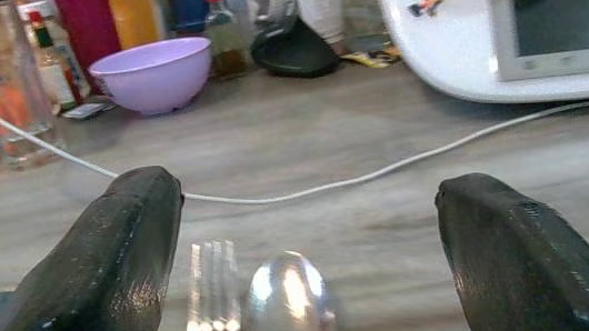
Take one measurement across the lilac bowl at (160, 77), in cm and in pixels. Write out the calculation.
Physical size: about 12.1 cm
Opposite edges: (104, 90), (209, 66)
Size in pixels = sqrt((209 - 104)^2 + (90 - 66)^2) = 108 px
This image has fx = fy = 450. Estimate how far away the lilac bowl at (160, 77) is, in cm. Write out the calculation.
Distance from the camera = focal length * physical size / size in pixels = 450 * 12.1 / 108 = 50.4 cm
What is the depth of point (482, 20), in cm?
35.0
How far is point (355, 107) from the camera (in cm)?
43.8
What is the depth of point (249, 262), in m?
0.25
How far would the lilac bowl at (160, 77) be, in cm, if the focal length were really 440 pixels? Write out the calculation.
Distance from the camera = focal length * physical size / size in pixels = 440 * 12.1 / 108 = 49.3 cm
